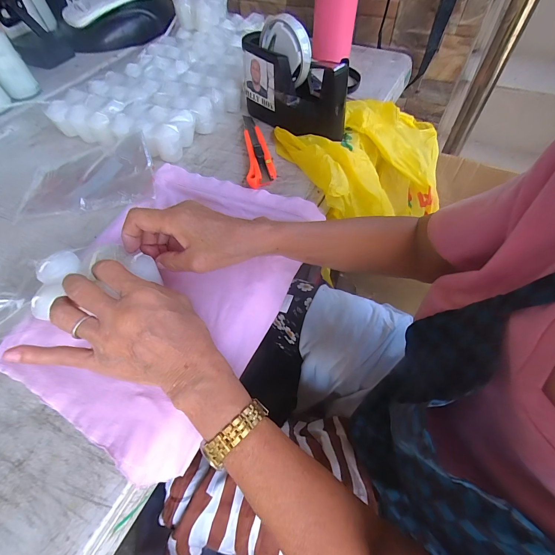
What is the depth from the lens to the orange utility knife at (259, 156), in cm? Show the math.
Opposite edges: (250, 116), (254, 188)
True size across the view ≈ 10.8 cm
Apparent size = sqrt((254 - 250)^2 + (188 - 116)^2) = 72 px
Focal length ≈ 290 px
Distance from the camera = focal length * true size / apparent size = 290 * 10.8 / 72 = 43.5 cm
